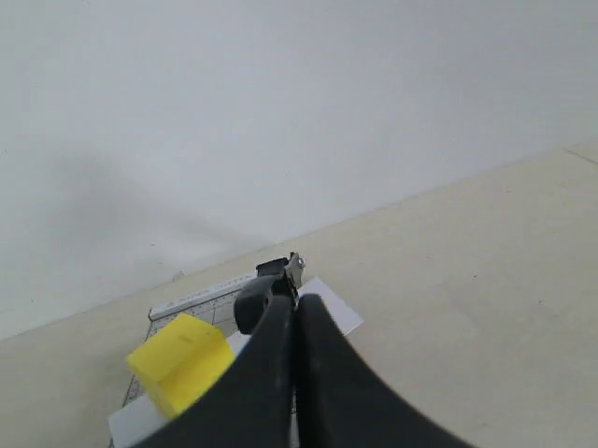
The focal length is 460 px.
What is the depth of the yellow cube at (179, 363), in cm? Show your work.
True size ≈ 7.6 cm
Endpoints: (146, 390), (220, 331)
Size in the image = √((220 − 146)² + (390 − 331)²) = 95 px
Distance from the camera = focal length × true size ÷ size in the image = 460 × 7.6 ÷ 95 = 36.8 cm
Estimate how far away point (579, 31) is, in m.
0.580
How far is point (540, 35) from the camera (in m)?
0.578
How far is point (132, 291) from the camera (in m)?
0.699
